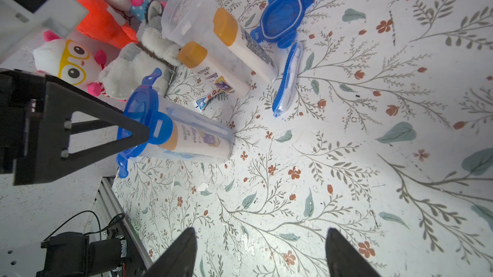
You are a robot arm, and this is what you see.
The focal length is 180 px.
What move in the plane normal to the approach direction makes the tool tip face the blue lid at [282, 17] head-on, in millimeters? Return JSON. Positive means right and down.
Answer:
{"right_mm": 34, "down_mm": -117}
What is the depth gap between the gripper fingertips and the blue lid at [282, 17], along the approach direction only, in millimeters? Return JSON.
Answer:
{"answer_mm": 312}
